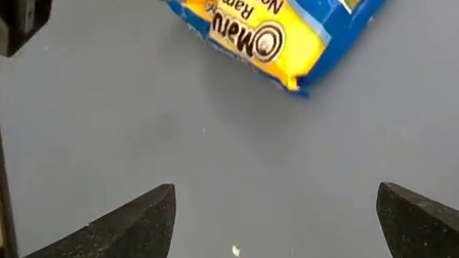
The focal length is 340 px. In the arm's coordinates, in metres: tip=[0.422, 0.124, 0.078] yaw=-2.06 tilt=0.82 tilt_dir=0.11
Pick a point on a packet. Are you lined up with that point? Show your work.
Packet: pixel (285, 18)
Going straight down, the gripper lands at: (349, 218)
Error right in the image ≈ -0.015 m
Error up in the image ≈ 0.100 m
Image right, in the arm's axes = (cos(yaw), sin(yaw)) = (cos(-2.06), sin(-2.06)) = (-0.470, -0.883)
Image up, in the arm's axes = (-sin(yaw), cos(yaw)) = (0.883, -0.470)
Move = error right * image right + error up * image up = -0.015 * (-0.470, -0.883) + 0.100 * (0.883, -0.470) = (0.095, -0.034) m
Target = tip + move = (0.422, 0.124) + (0.095, -0.034) = (0.517, 0.090) m
Distance to move = sqrt(0.095^2 + (-0.034)^2) = 0.101 m
Lined up (within 0.02 m)? 0.101 >= 0.02, so no
